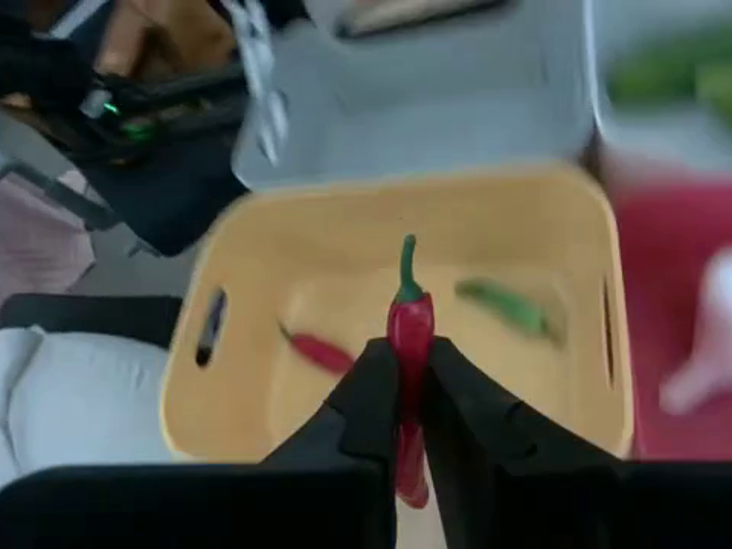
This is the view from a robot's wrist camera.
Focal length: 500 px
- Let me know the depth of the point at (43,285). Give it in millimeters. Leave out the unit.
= 1551
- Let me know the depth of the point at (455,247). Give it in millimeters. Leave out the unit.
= 286
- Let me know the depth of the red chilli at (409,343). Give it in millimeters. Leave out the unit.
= 96
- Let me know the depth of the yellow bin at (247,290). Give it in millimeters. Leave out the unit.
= 291
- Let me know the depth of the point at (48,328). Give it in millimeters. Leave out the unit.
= 701
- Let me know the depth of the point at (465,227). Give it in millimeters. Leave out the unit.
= 267
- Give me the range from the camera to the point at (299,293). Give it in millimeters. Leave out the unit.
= 325
